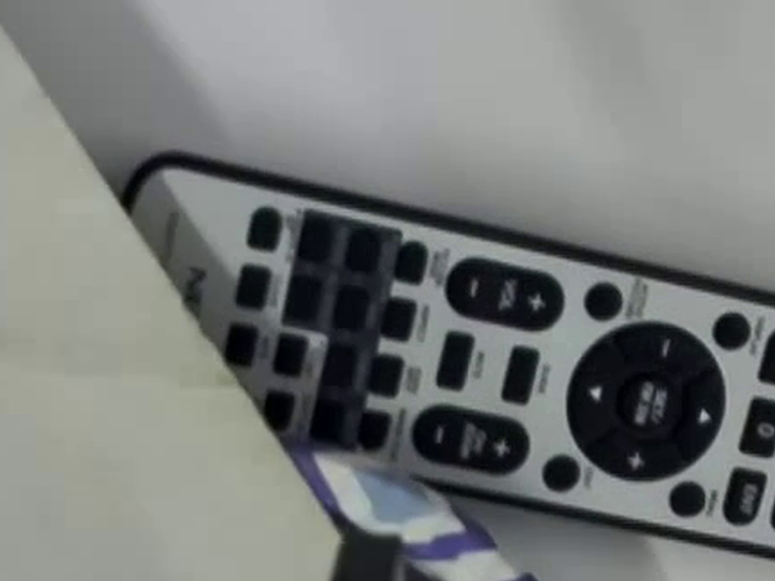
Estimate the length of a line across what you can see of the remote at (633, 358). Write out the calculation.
Actual size ≈ 4.9 cm
Endpoints: (596, 519), (655, 268)
Size in the image = √((655 - 596)² + (519 - 268)²) = 258 px
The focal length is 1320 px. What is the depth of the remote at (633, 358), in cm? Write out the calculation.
Distance = focal length × actual size / size in the image = 1320 × 4.9 / 258 = 25.1 cm
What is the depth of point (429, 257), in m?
0.237
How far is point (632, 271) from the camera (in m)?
0.243
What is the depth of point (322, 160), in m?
0.251
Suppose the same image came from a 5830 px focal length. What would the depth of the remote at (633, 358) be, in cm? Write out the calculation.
Distance = focal length × actual size / size in the image = 5830 × 4.9 / 258 = 110.7 cm
